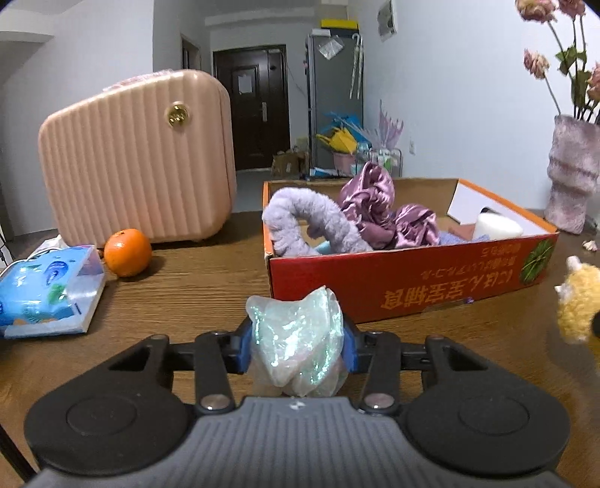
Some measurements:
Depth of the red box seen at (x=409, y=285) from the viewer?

0.21 m

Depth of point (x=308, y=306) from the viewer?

0.14 m

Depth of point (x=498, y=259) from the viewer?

0.21 m

